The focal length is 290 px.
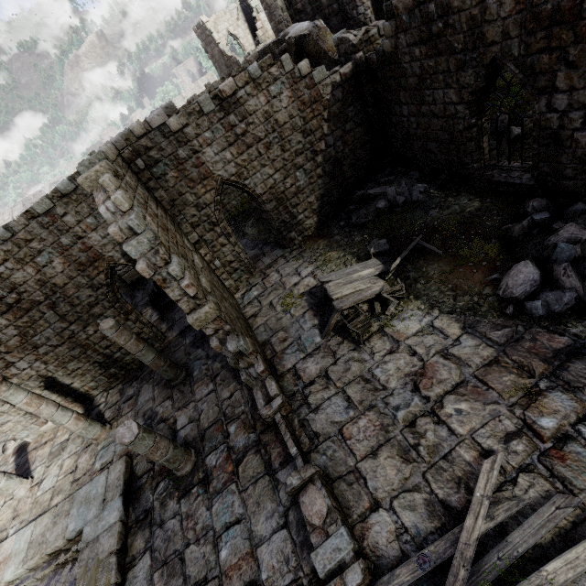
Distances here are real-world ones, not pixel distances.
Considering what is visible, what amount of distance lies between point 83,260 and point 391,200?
11.6 m

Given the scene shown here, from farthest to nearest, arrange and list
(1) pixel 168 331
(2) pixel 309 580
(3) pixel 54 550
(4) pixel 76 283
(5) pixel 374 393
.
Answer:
(1) pixel 168 331 > (4) pixel 76 283 > (3) pixel 54 550 > (5) pixel 374 393 > (2) pixel 309 580

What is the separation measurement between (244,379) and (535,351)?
262 inches

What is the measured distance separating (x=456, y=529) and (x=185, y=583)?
18.2 ft

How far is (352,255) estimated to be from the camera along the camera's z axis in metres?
11.0

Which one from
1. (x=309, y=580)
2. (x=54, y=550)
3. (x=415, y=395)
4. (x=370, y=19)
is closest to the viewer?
(x=309, y=580)

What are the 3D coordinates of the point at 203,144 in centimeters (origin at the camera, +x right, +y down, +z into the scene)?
(-313, -522, 1027)

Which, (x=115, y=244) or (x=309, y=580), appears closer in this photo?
(x=309, y=580)

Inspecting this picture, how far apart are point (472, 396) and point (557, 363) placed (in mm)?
1668

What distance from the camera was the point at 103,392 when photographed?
13.1m

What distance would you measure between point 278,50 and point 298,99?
18.0 ft

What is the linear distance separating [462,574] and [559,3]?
32.6 feet

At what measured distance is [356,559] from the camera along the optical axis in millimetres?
4625

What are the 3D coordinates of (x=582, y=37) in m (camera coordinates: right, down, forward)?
(5.46, -4.82, 5.52)

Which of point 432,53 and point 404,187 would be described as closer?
point 432,53

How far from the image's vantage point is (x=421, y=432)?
6.00 metres

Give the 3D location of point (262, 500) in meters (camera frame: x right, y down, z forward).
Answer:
(-0.69, 4.64, 6.55)

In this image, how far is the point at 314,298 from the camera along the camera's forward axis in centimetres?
1051

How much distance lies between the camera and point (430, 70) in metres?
8.62

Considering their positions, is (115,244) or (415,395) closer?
(415,395)

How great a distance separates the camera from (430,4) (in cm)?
745

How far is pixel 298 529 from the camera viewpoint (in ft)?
19.1

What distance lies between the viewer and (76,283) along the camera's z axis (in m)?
10.8
